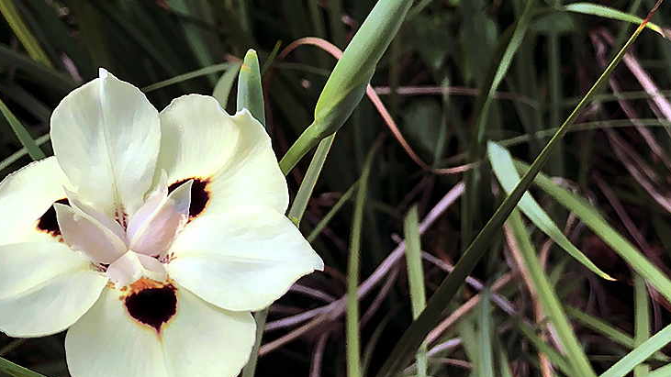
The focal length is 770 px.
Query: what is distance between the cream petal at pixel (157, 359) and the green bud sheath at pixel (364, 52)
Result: 6.4 centimeters
